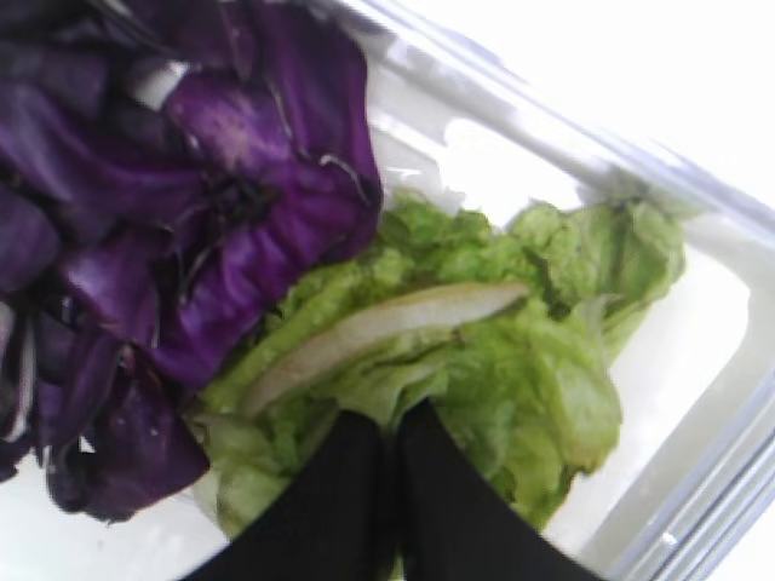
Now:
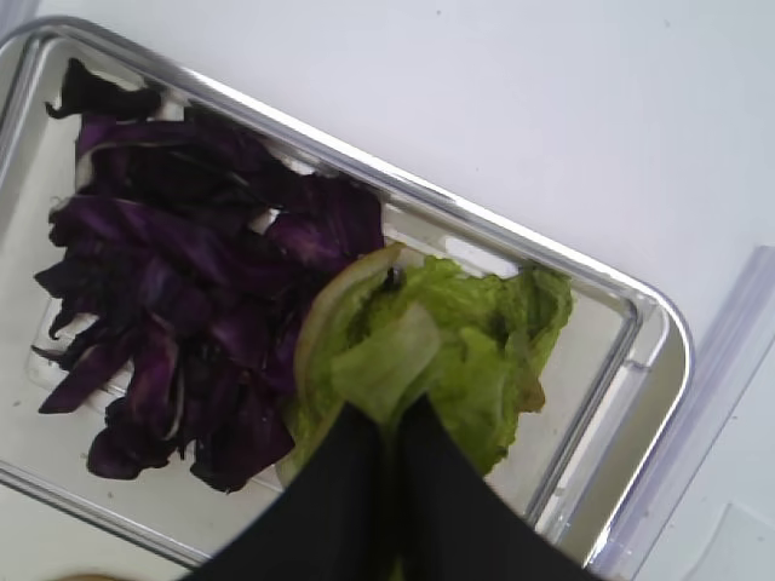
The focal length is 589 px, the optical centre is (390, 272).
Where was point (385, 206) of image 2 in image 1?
[375, 69]
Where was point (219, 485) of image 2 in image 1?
[96, 513]
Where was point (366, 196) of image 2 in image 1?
[340, 44]
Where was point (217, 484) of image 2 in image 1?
[93, 511]
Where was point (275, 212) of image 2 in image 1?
[179, 68]
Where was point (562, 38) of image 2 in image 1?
out of view
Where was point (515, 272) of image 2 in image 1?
[586, 199]
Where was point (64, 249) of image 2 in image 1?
out of view
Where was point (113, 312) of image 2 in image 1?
out of view
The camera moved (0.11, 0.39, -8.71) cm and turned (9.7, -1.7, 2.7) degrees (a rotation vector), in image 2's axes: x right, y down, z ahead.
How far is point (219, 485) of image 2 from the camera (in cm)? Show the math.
Same point in image 1: (96, 513)
Lens distortion: small
Without the rotation = (96, 513) rotated by (-9.7, 1.7, -2.7) degrees = (107, 649)
Shift in y = 649 - 485 = 164 px
Pixels from centre = 649 - 272 = 377 px
Depth = (focal length · move down - pixels from centre · move ahead) / shift = (589 · 0.39 - 377 · (-8.71)) / 164 = (229.71 - (-3283.67)) / 164 = 3513.38 / 164 = 21.4 cm
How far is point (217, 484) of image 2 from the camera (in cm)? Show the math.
Same point in image 1: (93, 511)
Lens distortion: small
Without the rotation = (93, 511) rotated by (-9.7, 1.7, -2.7) degrees = (104, 647)
Shift in y = 647 - 484 = 163 px
Pixels from centre = 647 - 272 = 375 px
Depth = (focal length · move down - pixels from centre · move ahead) / shift = (589 · 0.39 - 375 · (-8.71)) / 163 = (229.71 - (-3266.25)) / 163 = 3495.96 / 163 = 21.4 cm
